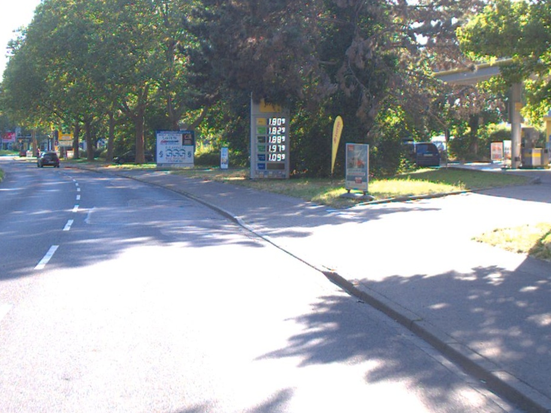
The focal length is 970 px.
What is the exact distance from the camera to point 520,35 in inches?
667

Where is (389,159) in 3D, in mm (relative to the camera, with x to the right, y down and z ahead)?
(5337, -2136, 46392)

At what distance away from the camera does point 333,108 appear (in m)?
38.8

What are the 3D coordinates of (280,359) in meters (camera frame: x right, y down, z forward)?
(0.04, 1.09, 7.37)

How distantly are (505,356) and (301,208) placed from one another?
59.6 feet

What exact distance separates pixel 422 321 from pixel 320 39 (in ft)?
95.8

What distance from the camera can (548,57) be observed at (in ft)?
55.6

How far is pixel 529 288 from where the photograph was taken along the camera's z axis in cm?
1074

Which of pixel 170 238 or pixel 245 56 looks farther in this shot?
pixel 245 56

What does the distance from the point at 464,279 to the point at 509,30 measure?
665 cm

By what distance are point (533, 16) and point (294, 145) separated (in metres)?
28.1

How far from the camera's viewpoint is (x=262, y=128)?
4424cm

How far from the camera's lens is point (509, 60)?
701 inches

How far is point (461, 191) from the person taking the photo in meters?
32.0

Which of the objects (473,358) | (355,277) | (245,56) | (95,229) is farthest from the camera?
(245,56)

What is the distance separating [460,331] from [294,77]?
3356 cm

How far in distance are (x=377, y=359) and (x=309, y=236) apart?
1091 centimetres

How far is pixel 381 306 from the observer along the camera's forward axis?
33.8 feet

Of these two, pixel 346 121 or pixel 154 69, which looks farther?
pixel 154 69

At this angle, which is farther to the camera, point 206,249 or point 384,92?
point 384,92

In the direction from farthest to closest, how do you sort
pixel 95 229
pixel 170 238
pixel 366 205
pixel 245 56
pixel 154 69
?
pixel 154 69, pixel 245 56, pixel 366 205, pixel 95 229, pixel 170 238

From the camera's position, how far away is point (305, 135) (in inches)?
1746

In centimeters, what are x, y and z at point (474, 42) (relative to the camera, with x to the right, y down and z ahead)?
(341, -271, 1697)
